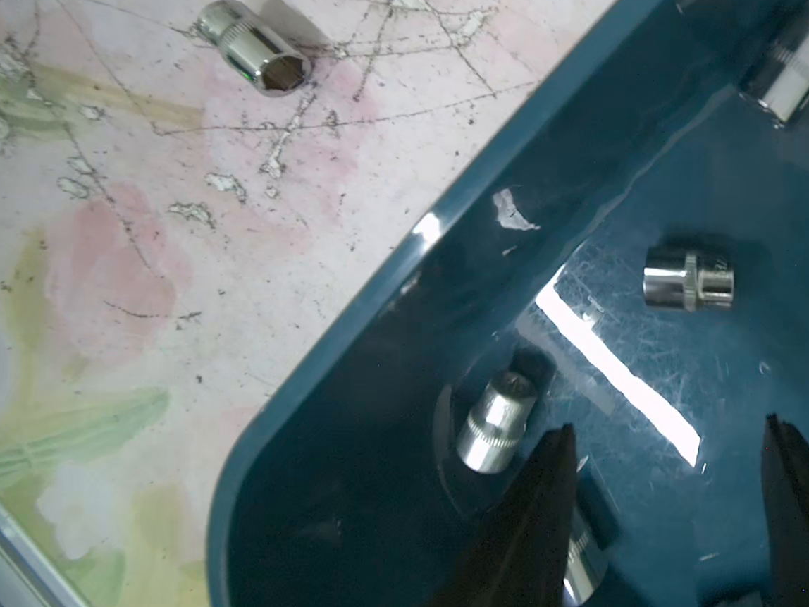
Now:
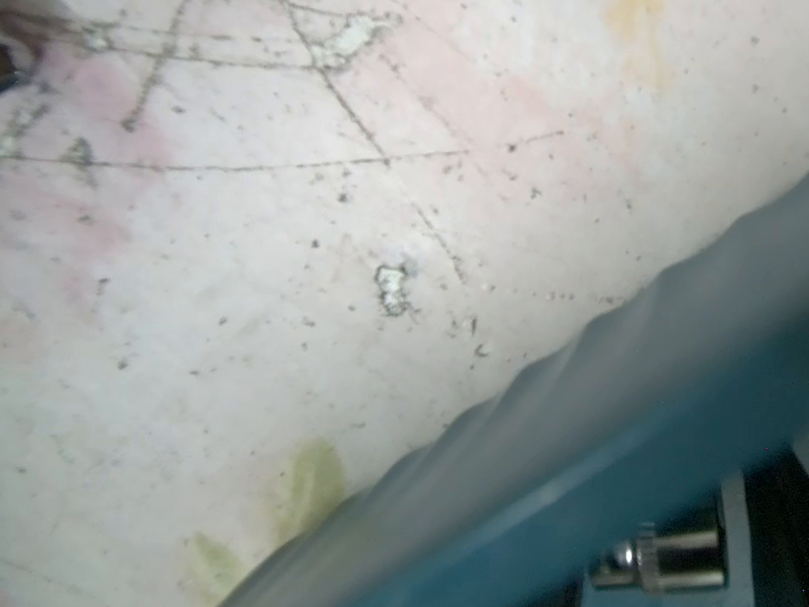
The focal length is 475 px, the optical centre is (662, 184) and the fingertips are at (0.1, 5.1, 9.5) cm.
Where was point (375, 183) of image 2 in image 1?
[489, 109]
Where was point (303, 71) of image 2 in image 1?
[446, 49]
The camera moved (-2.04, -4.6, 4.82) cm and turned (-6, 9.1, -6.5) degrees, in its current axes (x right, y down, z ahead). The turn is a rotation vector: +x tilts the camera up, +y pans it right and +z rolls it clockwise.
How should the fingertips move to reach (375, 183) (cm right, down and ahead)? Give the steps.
Match in image 1: (489, 109)
Lens distortion: small
Corrected for the turn = (489, 109) rotated by (6, -9.1, 6.5) degrees = (406, 23)
Parallax in y = 23 − 183 = -160 px
Pixels from centre = 23 − 184 = -161 px
Depth = (focal length × move down − pixels from centre × move ahead) / parallax = (475 × (-4.6) − (-161) × 4.82) / (-160) = (-2185 − (-776.02)) / (-160) = -1408.98 / (-160) = 8.8 cm
Right of the camera = (x − centre x) × depth / focal length = (375 − 662) × 8.8 / 475 = -5.3 cm
Down from the camera = (y − centre y) × depth / focal length = (183 − 184) × 8.8 / 475 = 0.0 cm
Offset = (right, down, depth) − fingertips = (-5.3, 0.0, 8.8) − (0.1, 5.1, 9.5) = (-5.4, -5.1, -0.7) cm
Would closing now pinch that exact spot? no
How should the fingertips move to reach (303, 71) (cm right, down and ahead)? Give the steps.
Match in image 1: (446, 49)
Lens distortion: small, but non-square pixels can throw off triangulation
Depth ≈ 9.0 cm
Right of the camera = (x − centre x) × depth / focal length = (303 − 662) × 9.0 / 475 = -6.8 cm
Down from the camera = (y − centre y) × depth / focal length = (71 − 184) × 9.0 / 475 = -2.1 cm
Offset = (right, down, depth) − fingertips = (-6.8, -2.1, 9.0) − (0.1, 5.1, 9.5) = (-6.9, -7.2, -0.5) cm
Would closing now pinch that exact spot? no
